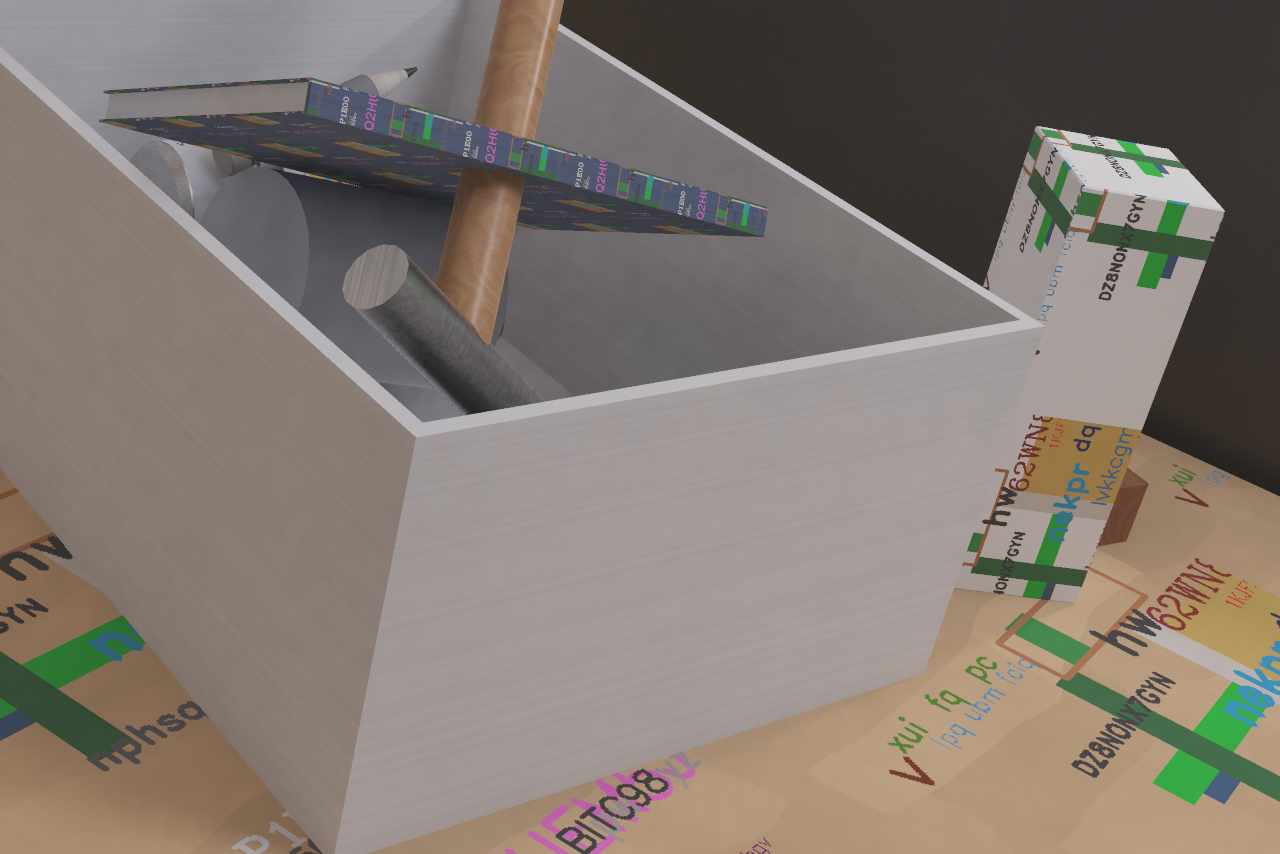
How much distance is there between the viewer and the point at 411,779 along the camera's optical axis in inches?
28.08

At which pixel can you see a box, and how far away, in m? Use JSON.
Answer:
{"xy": [1100, 352], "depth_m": 0.914}

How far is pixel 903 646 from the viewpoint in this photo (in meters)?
0.877

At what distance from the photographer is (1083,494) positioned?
0.951 meters

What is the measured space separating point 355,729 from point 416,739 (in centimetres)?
2.7

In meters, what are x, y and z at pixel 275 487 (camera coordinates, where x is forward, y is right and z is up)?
(0.702, -0.123, -0.020)

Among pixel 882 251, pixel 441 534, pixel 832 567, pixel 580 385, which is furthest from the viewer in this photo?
pixel 580 385

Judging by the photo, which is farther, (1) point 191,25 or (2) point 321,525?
(1) point 191,25

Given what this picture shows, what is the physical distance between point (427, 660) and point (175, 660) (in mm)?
139

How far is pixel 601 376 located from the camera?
1029 mm

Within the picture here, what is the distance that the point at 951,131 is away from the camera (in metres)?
1.197

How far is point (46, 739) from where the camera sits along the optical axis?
2.406 feet

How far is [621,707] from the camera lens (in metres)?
0.770

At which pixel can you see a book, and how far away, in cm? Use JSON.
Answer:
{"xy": [422, 155], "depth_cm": 78.2}

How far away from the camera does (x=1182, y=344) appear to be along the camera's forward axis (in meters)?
1.160

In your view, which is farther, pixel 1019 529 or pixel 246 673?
pixel 1019 529

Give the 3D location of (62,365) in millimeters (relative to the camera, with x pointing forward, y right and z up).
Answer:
(817, -227, 24)

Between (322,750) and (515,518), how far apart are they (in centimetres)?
10.7

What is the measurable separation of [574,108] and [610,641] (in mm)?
357
